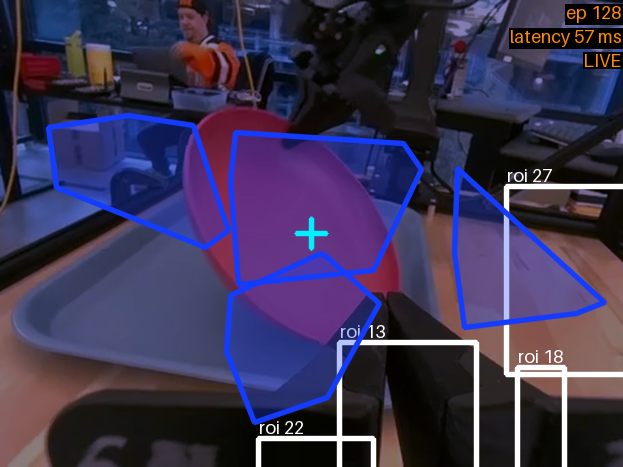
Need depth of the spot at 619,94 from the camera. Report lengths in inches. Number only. 116.7
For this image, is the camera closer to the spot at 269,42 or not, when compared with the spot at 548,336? No
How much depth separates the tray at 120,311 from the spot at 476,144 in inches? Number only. 30.9
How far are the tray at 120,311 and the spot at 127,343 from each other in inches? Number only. 1.9
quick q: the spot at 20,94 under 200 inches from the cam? Yes
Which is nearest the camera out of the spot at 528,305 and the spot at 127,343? spot at 127,343
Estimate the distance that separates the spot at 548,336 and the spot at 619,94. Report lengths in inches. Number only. 136.6
